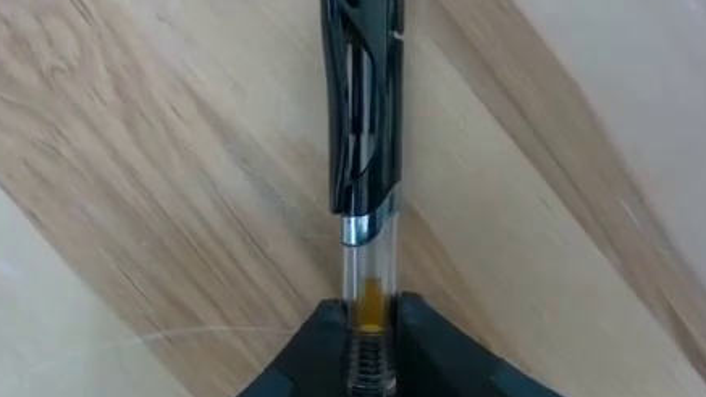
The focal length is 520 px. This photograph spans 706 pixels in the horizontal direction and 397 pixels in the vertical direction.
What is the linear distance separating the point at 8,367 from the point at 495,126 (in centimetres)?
11.8

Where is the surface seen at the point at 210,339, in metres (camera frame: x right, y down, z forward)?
(-0.031, 0.030, 0.109)

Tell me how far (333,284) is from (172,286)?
0.04 m

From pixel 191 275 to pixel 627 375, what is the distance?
3.58 inches

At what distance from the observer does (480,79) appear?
10.4cm

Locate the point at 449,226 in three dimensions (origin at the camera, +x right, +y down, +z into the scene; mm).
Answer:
(19, 6, 105)

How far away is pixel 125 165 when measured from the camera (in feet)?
0.35

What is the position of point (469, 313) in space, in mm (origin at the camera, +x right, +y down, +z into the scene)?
(23, 23, 106)

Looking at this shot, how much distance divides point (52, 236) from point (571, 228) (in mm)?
108

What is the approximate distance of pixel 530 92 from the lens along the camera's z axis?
0.10 m

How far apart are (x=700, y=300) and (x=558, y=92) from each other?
0.05 m

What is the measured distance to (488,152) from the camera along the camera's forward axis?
104mm

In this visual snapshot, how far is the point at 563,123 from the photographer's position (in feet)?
0.34

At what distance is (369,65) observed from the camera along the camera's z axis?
0.10 metres

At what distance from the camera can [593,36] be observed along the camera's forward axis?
0.336 ft

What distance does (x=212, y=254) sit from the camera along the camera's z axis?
10.8 centimetres

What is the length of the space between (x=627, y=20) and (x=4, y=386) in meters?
0.15

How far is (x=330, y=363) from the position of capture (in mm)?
73
